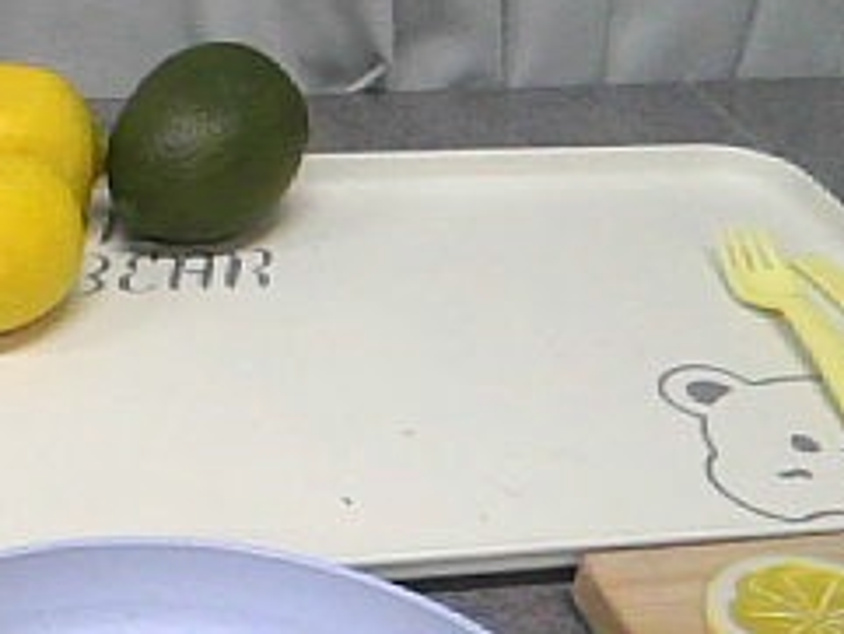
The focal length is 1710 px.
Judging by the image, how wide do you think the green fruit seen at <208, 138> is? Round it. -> Something like 3 in.
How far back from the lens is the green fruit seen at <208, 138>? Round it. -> I'd estimate 24 in.
